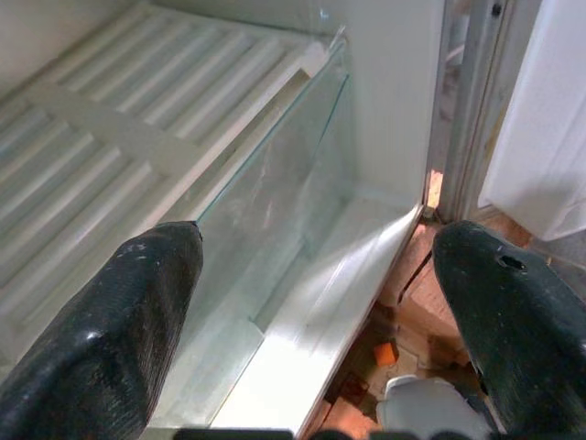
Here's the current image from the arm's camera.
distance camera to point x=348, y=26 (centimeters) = 30.5
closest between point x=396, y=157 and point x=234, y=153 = point x=234, y=153
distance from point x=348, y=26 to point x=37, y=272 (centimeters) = 28.5
